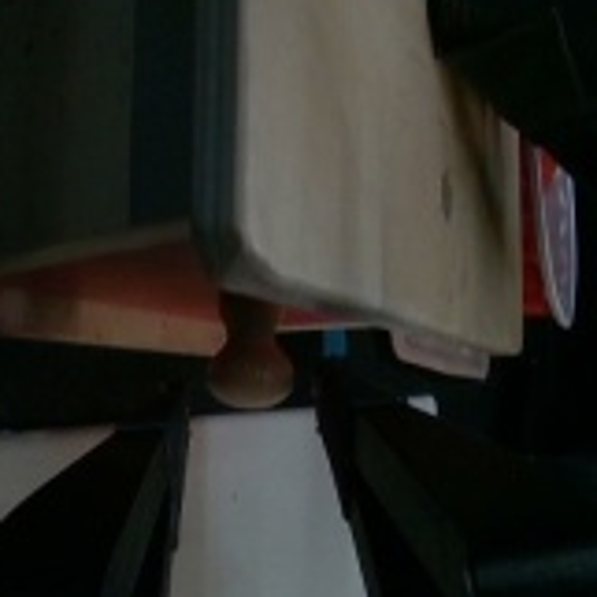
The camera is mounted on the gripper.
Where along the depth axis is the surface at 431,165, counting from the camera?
Its depth is about 12.1 cm.
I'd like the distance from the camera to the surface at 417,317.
11.0 cm from the camera.
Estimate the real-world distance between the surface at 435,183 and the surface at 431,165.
Close to 0.3 cm.
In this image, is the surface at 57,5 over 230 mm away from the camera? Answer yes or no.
no
